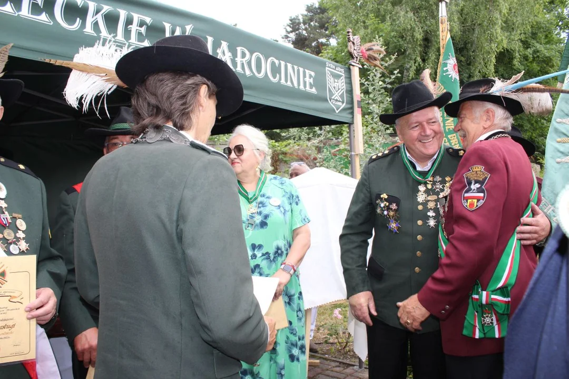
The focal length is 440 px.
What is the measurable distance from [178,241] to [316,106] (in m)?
3.17

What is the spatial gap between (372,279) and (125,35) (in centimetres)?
214

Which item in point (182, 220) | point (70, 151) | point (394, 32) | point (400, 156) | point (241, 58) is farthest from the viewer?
point (394, 32)

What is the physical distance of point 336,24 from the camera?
27594mm

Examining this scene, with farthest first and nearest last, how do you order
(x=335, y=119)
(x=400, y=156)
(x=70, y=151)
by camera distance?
(x=70, y=151)
(x=335, y=119)
(x=400, y=156)

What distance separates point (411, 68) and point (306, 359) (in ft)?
54.7

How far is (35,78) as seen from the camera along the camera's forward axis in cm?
398

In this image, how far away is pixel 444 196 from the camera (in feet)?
8.04

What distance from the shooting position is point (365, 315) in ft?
8.39

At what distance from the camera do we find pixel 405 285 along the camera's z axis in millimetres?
2461

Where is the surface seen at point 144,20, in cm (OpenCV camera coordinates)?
(-90, -109, 279)

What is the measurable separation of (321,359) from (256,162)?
2.50m

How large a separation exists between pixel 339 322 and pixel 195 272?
4.58 m

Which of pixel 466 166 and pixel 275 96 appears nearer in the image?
pixel 466 166

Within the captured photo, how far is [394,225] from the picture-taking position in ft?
8.28

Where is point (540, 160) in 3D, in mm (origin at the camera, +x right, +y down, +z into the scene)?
(9577, -1095, 16297)

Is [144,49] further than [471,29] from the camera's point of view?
No

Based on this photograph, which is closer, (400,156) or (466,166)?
(466,166)

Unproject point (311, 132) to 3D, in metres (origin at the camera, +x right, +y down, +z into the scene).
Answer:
(0.68, -1.41, 10.85)

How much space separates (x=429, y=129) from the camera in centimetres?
255

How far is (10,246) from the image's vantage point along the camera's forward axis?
1.77 metres

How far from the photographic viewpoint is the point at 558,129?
2.22 m

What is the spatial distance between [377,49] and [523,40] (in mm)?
19824
